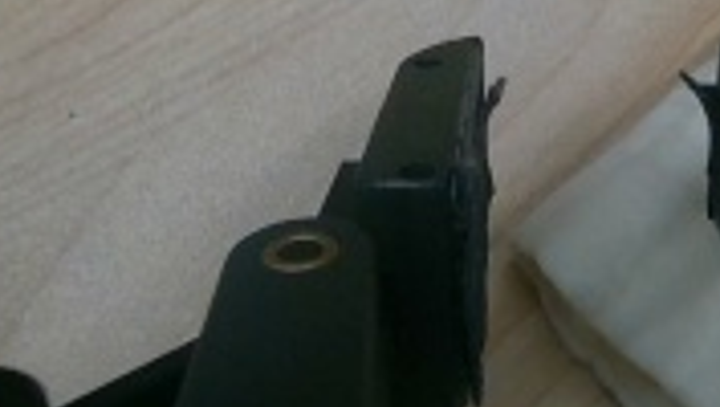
Between pixel column 254, row 307 and pixel column 176, row 83, the one closer to the camera is pixel column 254, row 307.
The camera depth at pixel column 445, row 120 is three inches.
Along the camera's viewing axis, pixel column 685, row 172 is five inches out.
From the viewpoint of this photo, pixel column 571, row 54 is five inches away.
The direct distance between pixel column 254, row 307 and pixel column 571, row 54 works out to three inches.
Measured from the camera, pixel column 2, row 254 is five inches away.
The z-distance from the camera to pixel column 575, row 34 is five inches.
